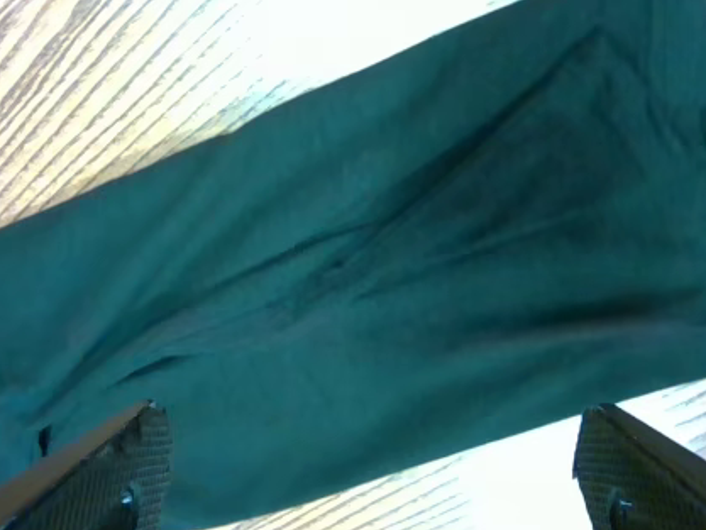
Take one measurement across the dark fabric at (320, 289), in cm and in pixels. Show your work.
Physical size ≈ 20.9 cm
Edges: (259, 119), (387, 471)
Apparent size = sqrt((387 - 259)^2 + (471 - 119)^2) = 375 px
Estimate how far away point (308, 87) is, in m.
0.26
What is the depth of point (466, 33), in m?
0.24
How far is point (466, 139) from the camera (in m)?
0.25
